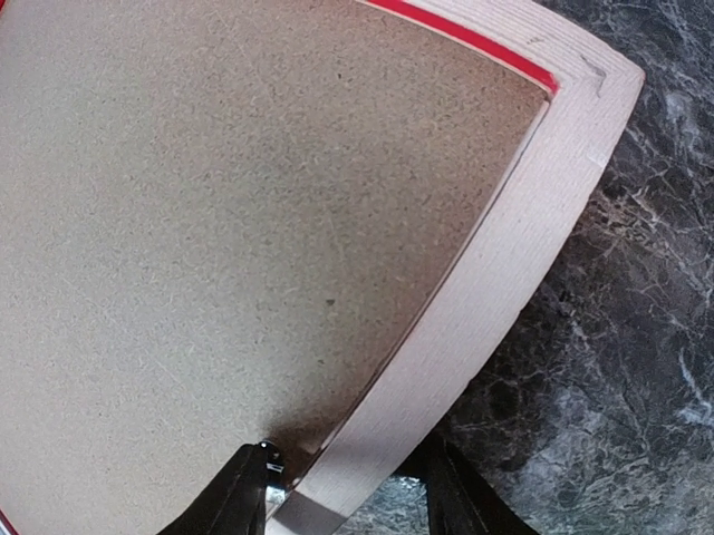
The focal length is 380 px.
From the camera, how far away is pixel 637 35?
7.0cm

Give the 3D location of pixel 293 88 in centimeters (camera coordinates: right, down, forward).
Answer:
(-1.4, -4.6, 9.1)

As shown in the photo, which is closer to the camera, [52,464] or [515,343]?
[515,343]

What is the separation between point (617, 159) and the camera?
7.7 centimetres

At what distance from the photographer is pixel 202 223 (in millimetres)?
98

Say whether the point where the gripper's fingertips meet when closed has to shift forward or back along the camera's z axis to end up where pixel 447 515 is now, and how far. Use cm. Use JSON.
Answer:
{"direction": "back", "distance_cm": 1.8}

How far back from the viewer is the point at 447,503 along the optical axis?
7.5 centimetres

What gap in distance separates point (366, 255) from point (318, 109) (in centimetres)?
3.9

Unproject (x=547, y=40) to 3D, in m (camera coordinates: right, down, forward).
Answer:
(0.043, -0.049, 0.065)

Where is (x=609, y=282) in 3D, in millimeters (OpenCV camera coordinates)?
(65, 4, 80)

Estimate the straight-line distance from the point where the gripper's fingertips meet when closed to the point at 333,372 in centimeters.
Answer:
2.6

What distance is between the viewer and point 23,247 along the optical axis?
11.7cm

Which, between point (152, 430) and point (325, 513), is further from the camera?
point (152, 430)

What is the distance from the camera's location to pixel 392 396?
8.1cm

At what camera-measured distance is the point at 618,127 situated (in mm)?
63

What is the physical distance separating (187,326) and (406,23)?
0.101 m

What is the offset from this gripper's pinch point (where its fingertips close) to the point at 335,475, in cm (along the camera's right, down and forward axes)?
(-0.3, 0.0, -0.8)

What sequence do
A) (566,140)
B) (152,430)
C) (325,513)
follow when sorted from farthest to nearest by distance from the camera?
(152,430)
(325,513)
(566,140)

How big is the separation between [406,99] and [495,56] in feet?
0.081

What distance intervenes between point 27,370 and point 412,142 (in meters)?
0.174

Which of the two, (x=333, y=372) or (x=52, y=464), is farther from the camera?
(x=52, y=464)

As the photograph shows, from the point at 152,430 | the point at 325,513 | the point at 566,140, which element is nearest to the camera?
the point at 566,140

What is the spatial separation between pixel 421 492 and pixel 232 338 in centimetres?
7.0

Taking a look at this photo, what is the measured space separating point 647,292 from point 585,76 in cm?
5.6

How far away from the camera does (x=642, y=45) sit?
0.070m

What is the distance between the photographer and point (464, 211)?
0.085m

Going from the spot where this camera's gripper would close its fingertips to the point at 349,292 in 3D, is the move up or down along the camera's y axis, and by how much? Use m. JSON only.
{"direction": "up", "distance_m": 0.046}
